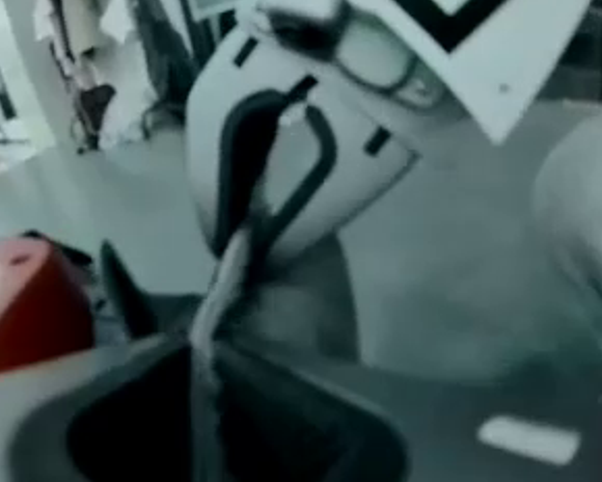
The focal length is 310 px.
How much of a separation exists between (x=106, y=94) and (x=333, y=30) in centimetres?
190.7

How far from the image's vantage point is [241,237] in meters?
0.153

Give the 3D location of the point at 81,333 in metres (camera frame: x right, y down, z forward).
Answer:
(-0.102, 0.050, 0.127)

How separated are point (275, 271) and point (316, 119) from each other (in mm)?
77

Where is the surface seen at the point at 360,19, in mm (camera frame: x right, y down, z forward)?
(24, -71, 92)

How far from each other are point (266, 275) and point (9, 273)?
0.126m

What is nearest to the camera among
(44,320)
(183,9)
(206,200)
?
(44,320)

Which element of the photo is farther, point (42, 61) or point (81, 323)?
point (42, 61)

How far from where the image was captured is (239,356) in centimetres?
9.4

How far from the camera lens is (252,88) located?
12.1 centimetres

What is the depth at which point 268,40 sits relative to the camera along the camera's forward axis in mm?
110

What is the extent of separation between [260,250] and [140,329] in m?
0.067

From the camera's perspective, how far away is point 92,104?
1.398 metres

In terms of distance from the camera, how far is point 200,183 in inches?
5.74

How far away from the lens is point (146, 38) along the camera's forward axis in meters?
1.265

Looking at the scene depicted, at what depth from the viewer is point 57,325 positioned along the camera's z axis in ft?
0.368

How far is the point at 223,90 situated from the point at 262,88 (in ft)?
0.061

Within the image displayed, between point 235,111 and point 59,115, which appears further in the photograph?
point 59,115

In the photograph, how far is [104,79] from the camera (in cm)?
151.9

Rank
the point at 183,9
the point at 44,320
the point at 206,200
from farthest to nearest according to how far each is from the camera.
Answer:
the point at 183,9
the point at 206,200
the point at 44,320

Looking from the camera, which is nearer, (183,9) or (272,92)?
(272,92)

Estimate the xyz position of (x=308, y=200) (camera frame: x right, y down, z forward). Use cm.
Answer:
(0.3, -1.7, 13.9)

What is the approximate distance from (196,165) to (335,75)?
0.076 metres
